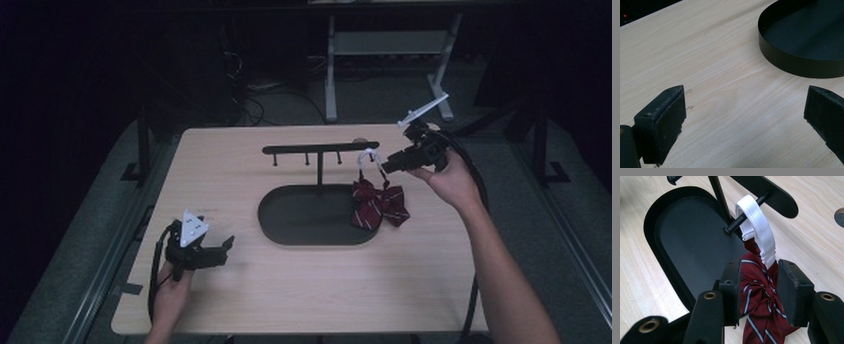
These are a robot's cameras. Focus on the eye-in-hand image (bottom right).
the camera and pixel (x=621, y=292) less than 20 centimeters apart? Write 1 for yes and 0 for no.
0
